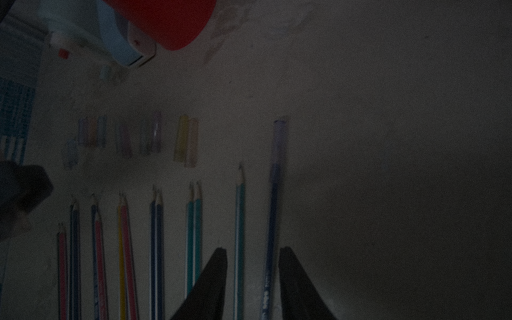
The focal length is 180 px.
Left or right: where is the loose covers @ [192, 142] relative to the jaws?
left

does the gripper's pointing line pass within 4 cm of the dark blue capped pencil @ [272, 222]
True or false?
true

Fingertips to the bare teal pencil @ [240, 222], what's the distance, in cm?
5.8

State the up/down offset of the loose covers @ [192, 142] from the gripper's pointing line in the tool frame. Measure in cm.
1.6 up

